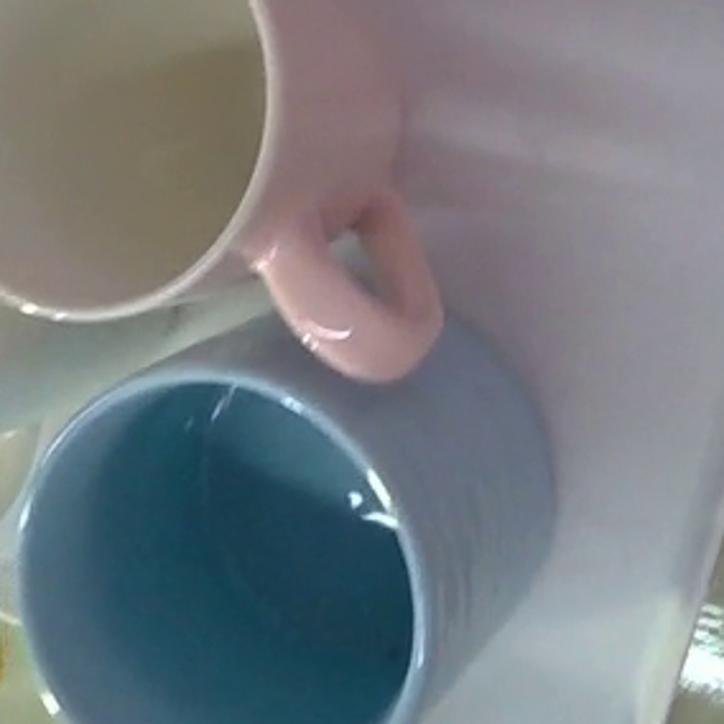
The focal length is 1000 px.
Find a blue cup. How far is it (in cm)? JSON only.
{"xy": [276, 551], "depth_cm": 27.4}
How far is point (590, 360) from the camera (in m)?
0.254
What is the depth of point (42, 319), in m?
0.223
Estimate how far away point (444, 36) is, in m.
0.262
